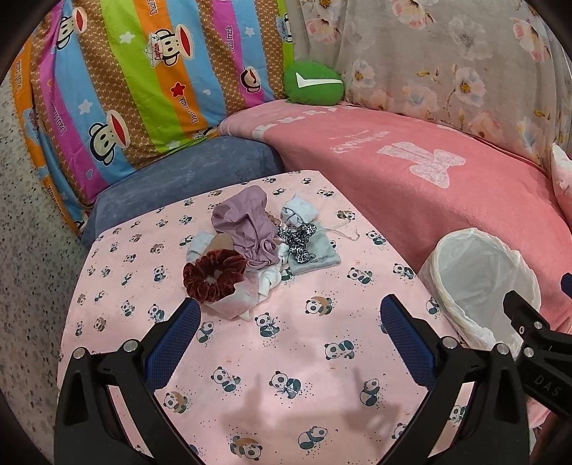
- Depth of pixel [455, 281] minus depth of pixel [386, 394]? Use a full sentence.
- The difference in camera distance, pixel [455, 281] minus pixel [386, 394], is 206 millimeters.
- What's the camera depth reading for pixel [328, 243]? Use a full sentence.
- The camera is separated from pixel [328, 243] by 350 millimeters.
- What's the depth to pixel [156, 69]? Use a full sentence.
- From the lens, pixel [156, 69] is about 570 millimeters away.
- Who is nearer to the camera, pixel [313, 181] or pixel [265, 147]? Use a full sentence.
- Out of pixel [313, 181] and pixel [265, 147], closest to the camera is pixel [313, 181].
